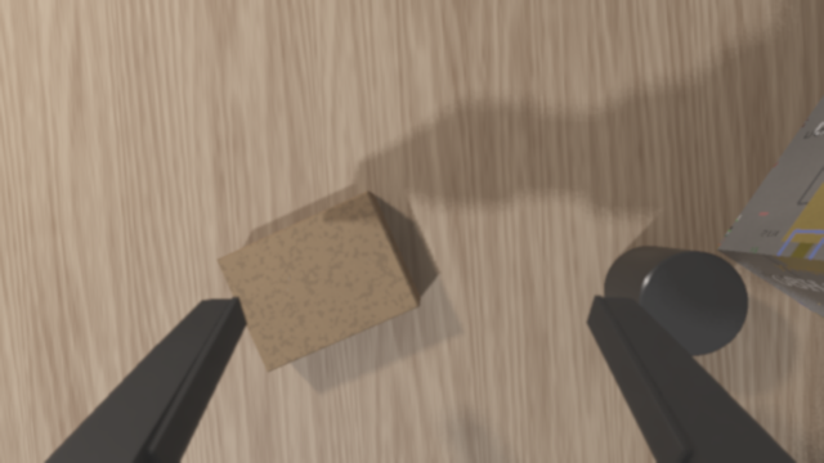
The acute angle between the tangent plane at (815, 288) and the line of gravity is 0°.
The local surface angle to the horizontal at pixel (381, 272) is 0°.
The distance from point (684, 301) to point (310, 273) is 13.4 centimetres.
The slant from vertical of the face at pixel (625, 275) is 0°.
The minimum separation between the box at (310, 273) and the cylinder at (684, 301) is 7.6 centimetres.
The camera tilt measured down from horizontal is 87°.
